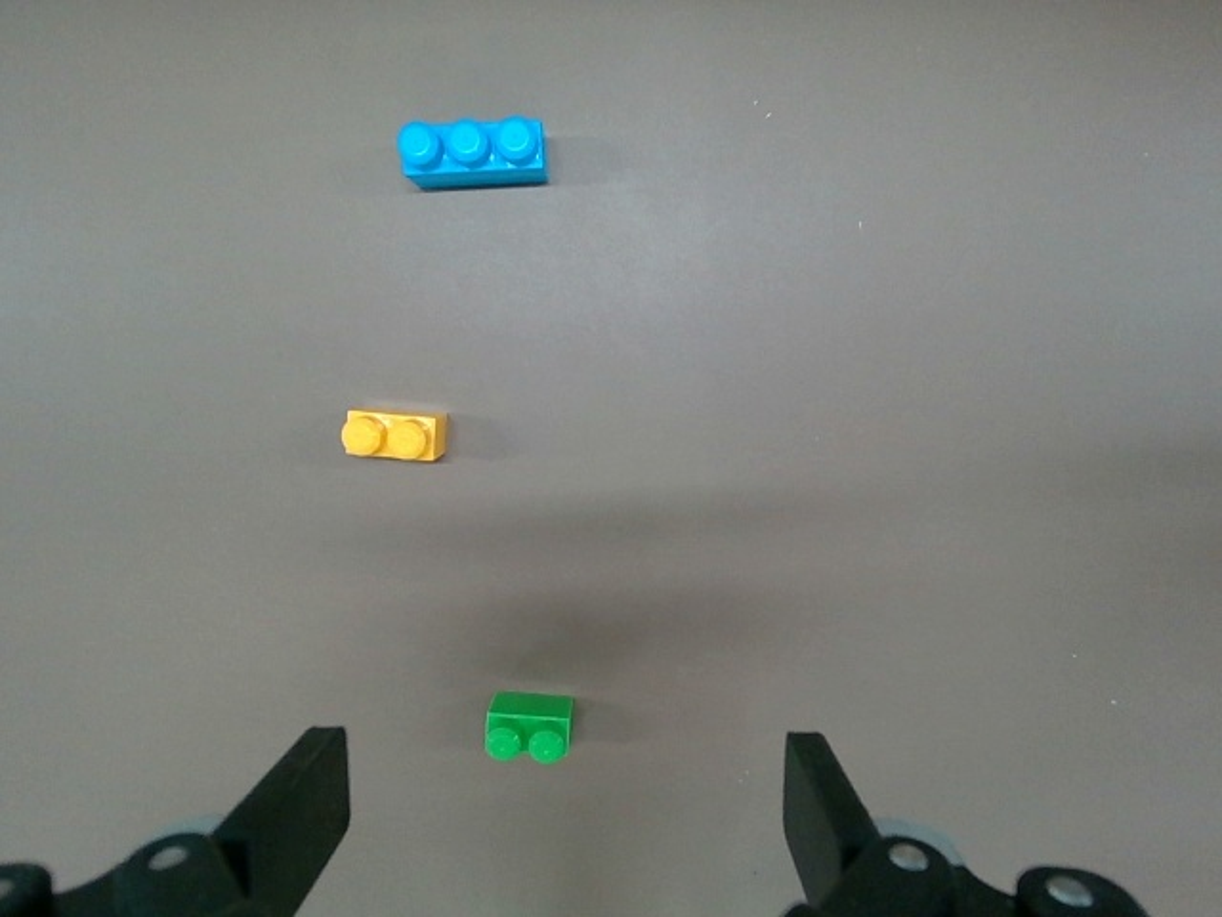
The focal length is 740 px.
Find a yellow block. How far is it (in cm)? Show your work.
Location: (375, 434)
Opposite edges: (342, 433), (445, 438)
Size in the image = √((445 − 342)² + (438 − 433)²) = 103 px
Real size ≈ 7.0 cm
Distance = focal length × real size / size in the image = 740 × 7.0 / 103 = 50.3 cm
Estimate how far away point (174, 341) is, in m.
0.54
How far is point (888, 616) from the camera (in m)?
0.58
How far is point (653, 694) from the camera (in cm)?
58.7
